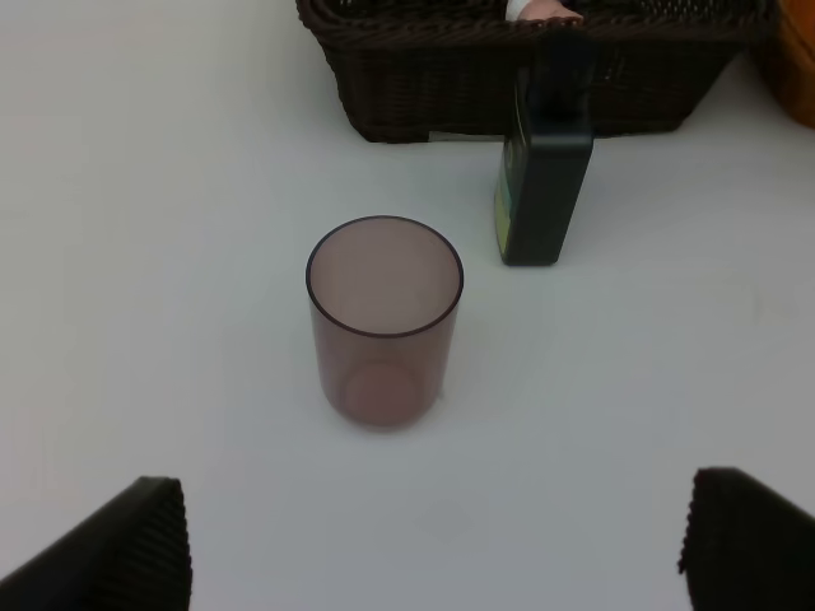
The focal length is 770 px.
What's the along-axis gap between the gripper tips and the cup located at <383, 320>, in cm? Approx. 27.3 centimeters
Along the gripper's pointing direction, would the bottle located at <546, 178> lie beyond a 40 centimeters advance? No
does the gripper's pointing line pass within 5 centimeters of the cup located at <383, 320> No
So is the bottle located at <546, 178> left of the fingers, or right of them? Right
